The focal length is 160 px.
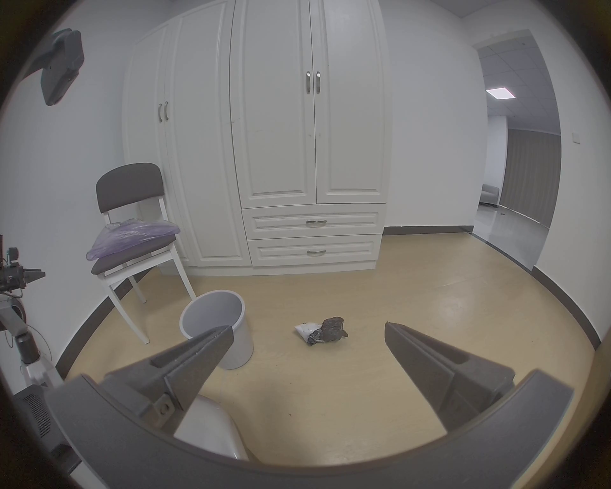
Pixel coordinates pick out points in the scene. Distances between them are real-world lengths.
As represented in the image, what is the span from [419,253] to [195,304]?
1523mm

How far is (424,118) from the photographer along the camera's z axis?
105.1cm

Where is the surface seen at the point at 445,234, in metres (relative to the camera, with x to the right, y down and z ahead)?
(1.622, -0.123, 1.554)

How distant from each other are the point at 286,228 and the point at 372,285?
1.954 ft

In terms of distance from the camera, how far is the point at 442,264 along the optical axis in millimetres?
1051

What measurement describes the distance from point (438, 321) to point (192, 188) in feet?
4.749

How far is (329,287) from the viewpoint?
928 millimetres

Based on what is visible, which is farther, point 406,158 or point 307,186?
point 406,158

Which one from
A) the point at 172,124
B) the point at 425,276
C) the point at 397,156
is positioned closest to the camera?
the point at 172,124

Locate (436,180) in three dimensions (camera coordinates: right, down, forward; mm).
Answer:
(1297, -631, 1307)

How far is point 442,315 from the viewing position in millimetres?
649

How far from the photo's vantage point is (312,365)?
52.4 cm

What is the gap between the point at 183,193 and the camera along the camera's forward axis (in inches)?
30.31

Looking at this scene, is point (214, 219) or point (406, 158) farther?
point (406, 158)

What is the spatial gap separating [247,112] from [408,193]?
1.464 meters

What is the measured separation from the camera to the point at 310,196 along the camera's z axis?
32.51 inches

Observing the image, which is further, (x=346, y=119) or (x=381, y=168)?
(x=381, y=168)

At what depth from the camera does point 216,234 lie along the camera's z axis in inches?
35.11

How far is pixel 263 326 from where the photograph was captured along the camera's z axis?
691 millimetres

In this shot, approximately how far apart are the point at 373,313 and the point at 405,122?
60.30 inches

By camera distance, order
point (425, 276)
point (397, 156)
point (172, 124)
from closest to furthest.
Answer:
1. point (172, 124)
2. point (425, 276)
3. point (397, 156)

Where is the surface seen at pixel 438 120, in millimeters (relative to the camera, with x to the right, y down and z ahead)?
(1234, -1153, 1036)

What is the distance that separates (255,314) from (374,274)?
29.39 inches
